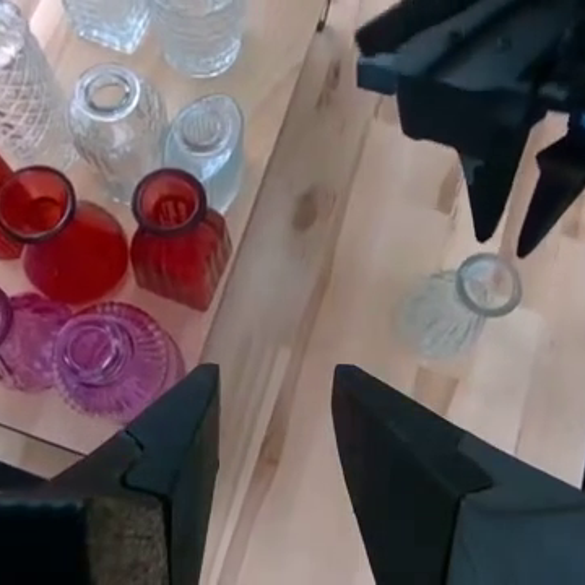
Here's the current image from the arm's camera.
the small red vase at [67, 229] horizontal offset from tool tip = Left: 9.9 centimetres.
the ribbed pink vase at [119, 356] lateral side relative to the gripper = Left.
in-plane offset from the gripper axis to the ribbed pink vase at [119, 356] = Left: 6.3 centimetres, down: 5.1 centimetres.
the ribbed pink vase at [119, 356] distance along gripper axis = 11.7 centimetres.
